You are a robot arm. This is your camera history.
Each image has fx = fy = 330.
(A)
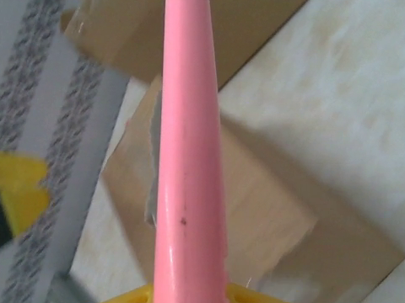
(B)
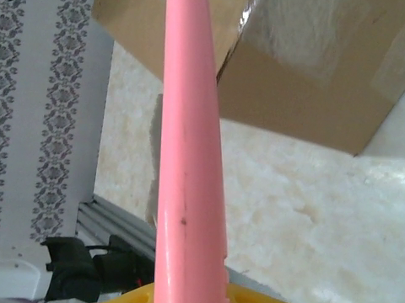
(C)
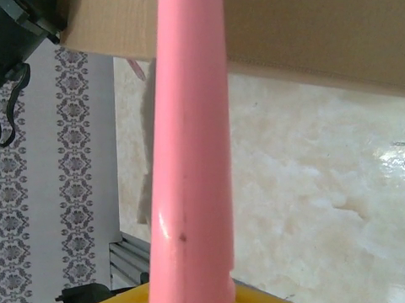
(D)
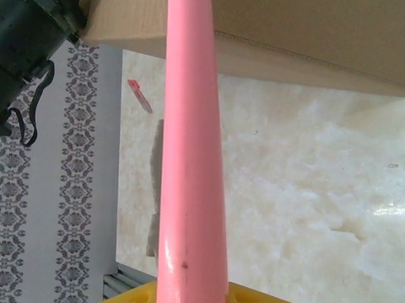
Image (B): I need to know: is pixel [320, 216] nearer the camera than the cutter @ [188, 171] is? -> no
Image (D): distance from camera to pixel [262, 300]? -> About 7.9 cm.
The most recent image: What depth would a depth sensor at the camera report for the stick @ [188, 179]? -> Roughly 6.8 cm.
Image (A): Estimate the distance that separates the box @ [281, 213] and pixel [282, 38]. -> Straight line: 33.6 cm.
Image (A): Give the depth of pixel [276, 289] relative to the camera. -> Looks like 19.9 cm.
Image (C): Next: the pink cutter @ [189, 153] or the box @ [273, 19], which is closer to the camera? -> The pink cutter is closer to the camera.
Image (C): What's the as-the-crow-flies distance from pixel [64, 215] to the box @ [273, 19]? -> Around 68.6 cm.
